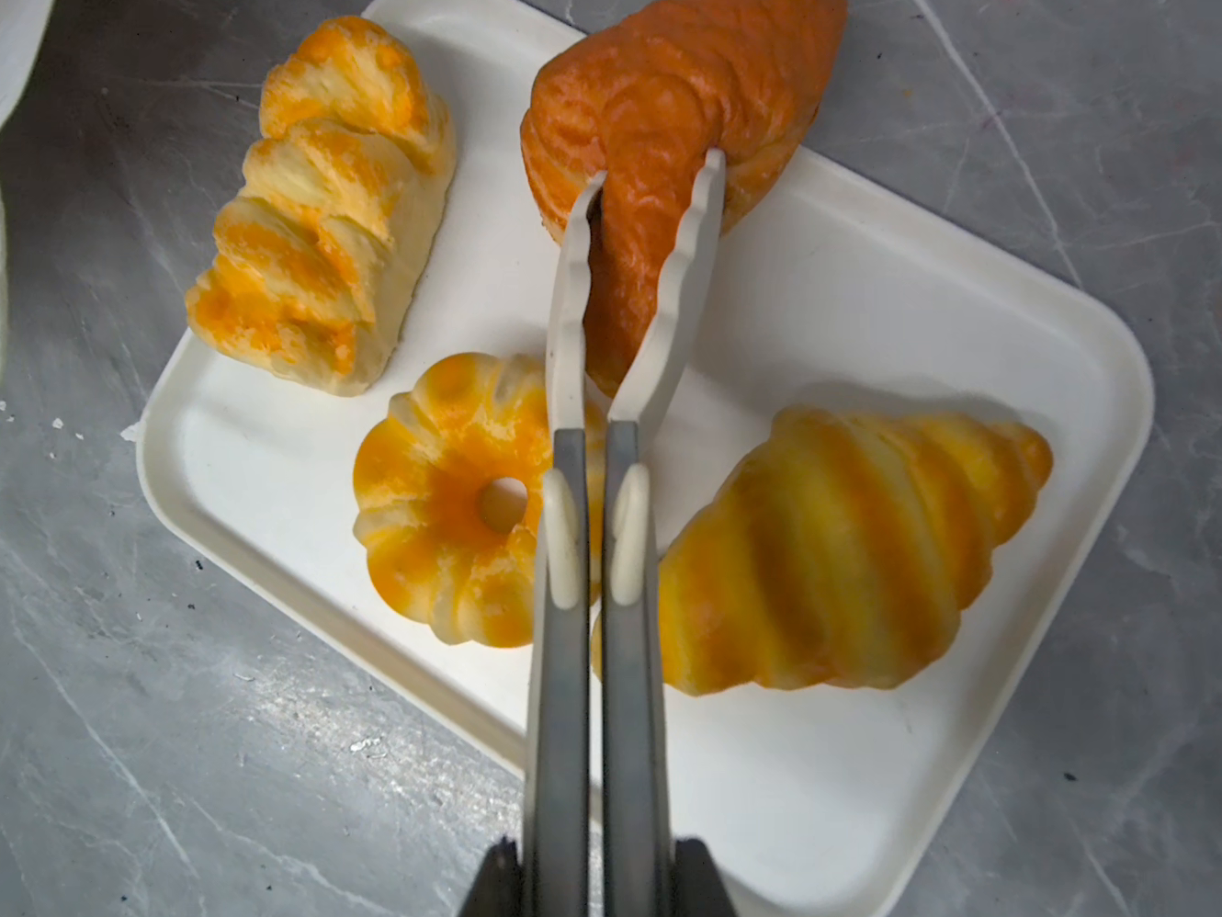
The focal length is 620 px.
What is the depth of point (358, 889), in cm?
22.6
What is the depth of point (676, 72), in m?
0.16
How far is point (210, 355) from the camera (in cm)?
23.9
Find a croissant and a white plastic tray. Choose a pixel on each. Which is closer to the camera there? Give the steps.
Croissant: pixel (712, 72), depth ≈ 15.8 cm
White plastic tray: pixel (865, 309), depth ≈ 21.6 cm
Comparison: 15.8 < 21.6
Closer to the camera: croissant
